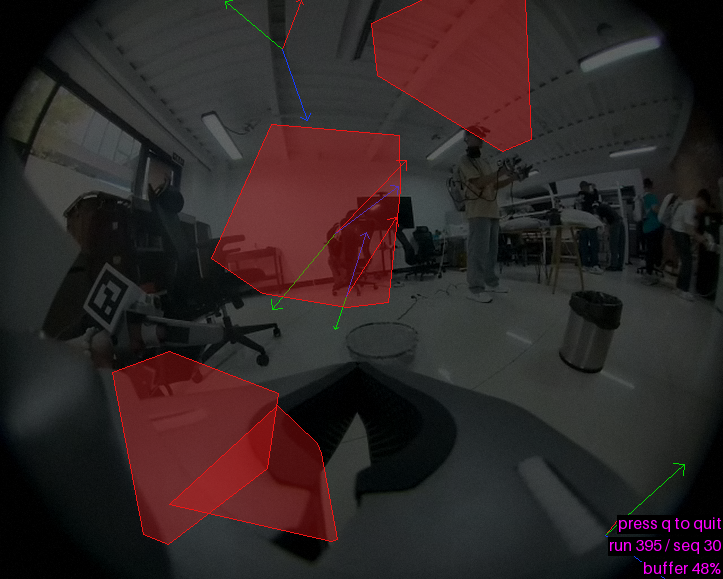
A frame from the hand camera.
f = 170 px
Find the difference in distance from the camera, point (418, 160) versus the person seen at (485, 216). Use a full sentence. Compared with the person seen at (485, 216), point (418, 160) is farther from the lens by 243 centimetres.
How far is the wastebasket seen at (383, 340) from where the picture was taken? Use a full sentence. The estimated depth of the wastebasket seen at (383, 340) from the camera is 59 centimetres.
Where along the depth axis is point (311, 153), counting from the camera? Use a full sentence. The distance between the lens and point (311, 153) is 316 centimetres.
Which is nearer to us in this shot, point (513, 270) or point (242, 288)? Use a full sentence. Depth-wise, of point (513, 270) and point (242, 288), the nearer is point (242, 288).
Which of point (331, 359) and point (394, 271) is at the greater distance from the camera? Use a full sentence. Given point (331, 359) and point (394, 271), the farther one from the lens is point (394, 271).
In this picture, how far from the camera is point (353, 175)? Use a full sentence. Relative to the camera, point (353, 175) sits at a depth of 349 centimetres.
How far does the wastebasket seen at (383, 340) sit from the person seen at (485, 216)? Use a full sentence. The distance of the person seen at (485, 216) from the wastebasket seen at (383, 340) is about 151 centimetres.
